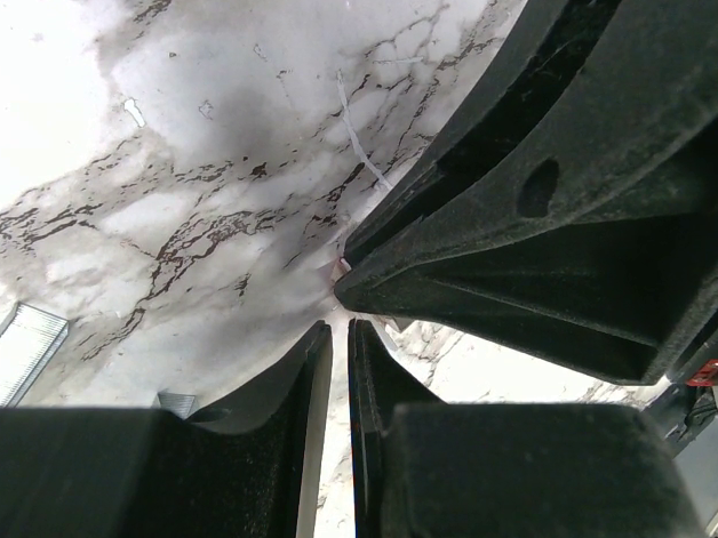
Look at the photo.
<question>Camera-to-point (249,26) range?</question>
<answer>4.5 inches</answer>
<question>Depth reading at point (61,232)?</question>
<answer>4.4 inches</answer>
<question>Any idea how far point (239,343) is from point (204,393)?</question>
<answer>0.8 inches</answer>
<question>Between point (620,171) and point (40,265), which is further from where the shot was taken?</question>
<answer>Point (40,265)</answer>
